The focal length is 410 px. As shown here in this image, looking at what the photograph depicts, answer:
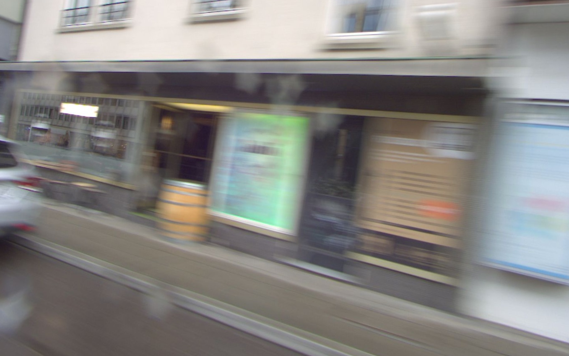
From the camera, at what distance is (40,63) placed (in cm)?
836

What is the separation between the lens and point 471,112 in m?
5.16

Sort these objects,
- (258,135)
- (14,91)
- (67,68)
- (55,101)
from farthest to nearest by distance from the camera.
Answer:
(55,101), (14,91), (67,68), (258,135)

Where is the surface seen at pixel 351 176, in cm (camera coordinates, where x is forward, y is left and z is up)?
(850, -133, 4)

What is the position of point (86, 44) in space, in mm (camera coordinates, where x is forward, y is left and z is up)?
(9020, 4523, 2927)

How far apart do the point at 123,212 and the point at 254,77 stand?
3956mm

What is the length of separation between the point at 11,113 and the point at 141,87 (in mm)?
4948

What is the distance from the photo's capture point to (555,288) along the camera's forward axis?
475 cm

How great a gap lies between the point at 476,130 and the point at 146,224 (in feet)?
18.2

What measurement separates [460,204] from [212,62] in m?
3.83

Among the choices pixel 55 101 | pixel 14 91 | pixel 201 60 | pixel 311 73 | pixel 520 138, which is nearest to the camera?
pixel 520 138

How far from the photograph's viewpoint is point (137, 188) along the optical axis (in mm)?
7872

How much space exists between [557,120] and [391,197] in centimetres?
192

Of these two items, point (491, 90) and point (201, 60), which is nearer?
point (491, 90)

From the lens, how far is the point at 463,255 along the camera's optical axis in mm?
4994

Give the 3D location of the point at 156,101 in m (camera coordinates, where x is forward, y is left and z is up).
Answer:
(7.74, 2.47, 1.41)

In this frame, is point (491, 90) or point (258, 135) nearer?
point (491, 90)

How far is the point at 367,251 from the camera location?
18.3ft

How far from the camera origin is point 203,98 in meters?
7.17

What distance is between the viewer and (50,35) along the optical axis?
9.74m

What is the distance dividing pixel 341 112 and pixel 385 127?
0.65 m

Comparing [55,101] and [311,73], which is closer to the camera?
[311,73]

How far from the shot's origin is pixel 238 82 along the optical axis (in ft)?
21.2
